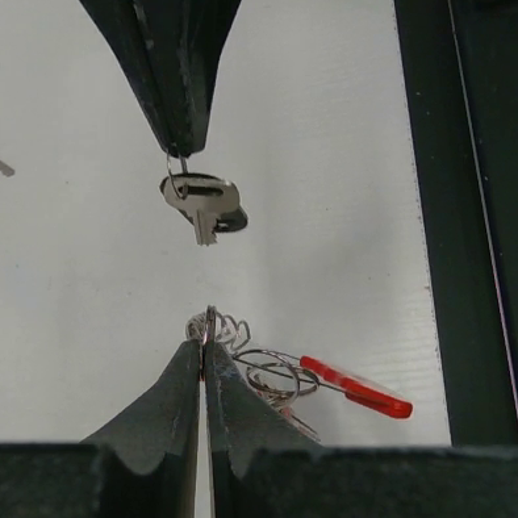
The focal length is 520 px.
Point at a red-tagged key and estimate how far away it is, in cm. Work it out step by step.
Pixel: (358, 391)
Edges: (299, 364), (410, 412)
Apparent size = sqrt((410 - 299)^2 + (412 - 364)^2) = 121 px
Physical size ≈ 6.8 cm
Distance from the camera = focal length * physical size / apparent size = 520 * 6.8 / 121 = 29.2 cm
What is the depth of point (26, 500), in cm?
3.2
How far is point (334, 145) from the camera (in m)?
0.348
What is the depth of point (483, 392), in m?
0.283
